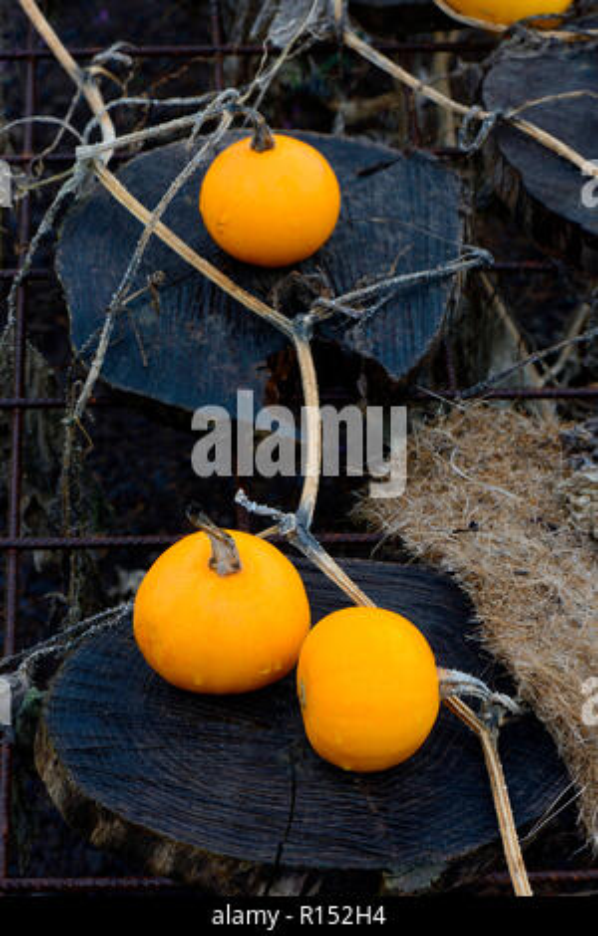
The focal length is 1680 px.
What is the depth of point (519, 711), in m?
0.865
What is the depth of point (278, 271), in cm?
102.3
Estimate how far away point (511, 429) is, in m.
1.087
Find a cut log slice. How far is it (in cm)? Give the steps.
Position in the image: (268, 767)
Opposite edges: (40, 767), (555, 759)
Span in the image = √((555 − 40)² + (767 − 759)²) = 515 px
Real span ≈ 25.5 cm
Depth = focal length × real span / span in the image = 1680 × 25.5 / 515 = 83.2 cm
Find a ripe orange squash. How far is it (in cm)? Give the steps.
Position in the image: (222, 616)
Opposite edges: (134, 620), (307, 610)
Span in the image = √((307 − 134)² + (620 − 610)²) = 173 px
Real span ≈ 8.7 cm
Depth = focal length × real span / span in the image = 1680 × 8.7 / 173 = 84.5 cm
